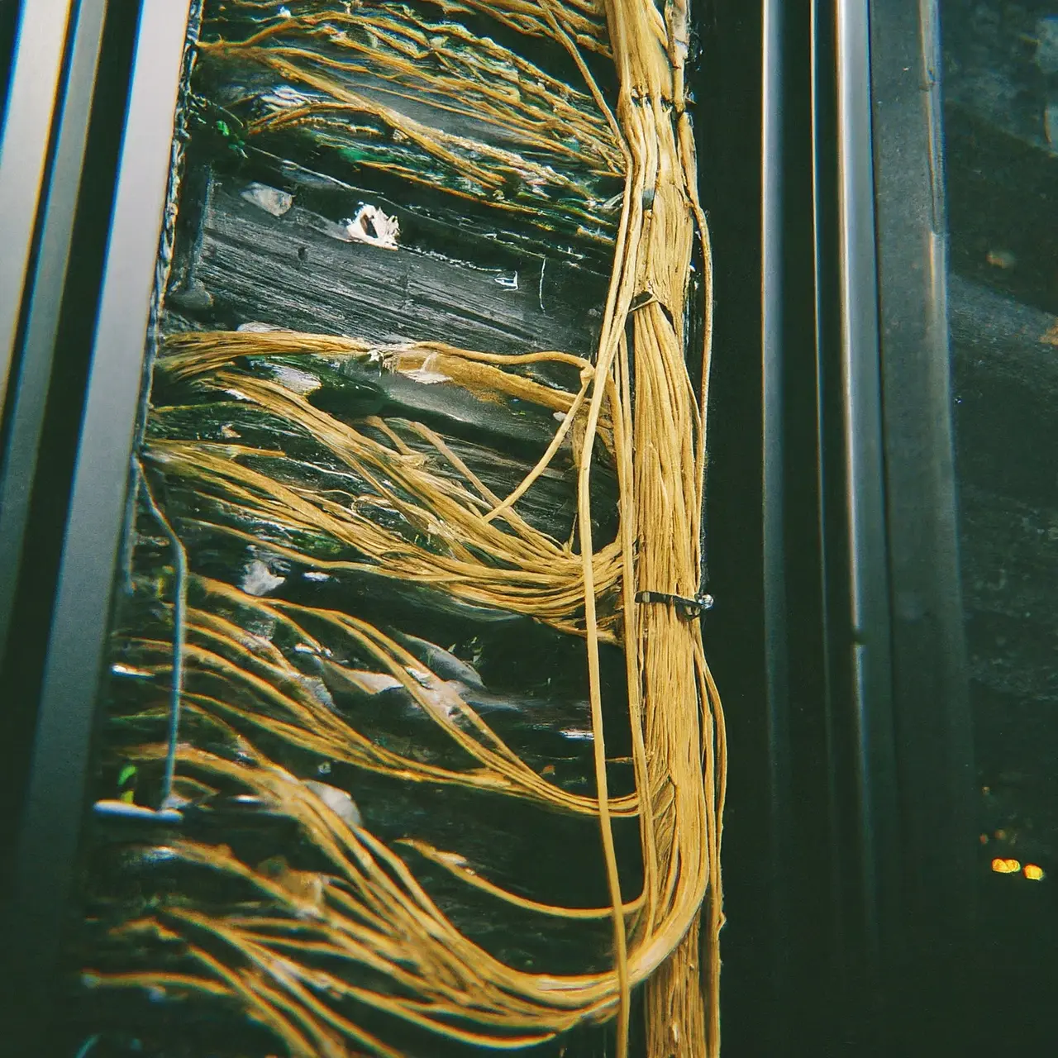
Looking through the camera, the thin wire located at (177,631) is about 22 in away.
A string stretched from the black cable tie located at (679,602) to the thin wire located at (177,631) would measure 12 in.
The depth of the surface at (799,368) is 27 in.
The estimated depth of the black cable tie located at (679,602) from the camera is 26 in.
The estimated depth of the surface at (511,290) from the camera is 28 in.
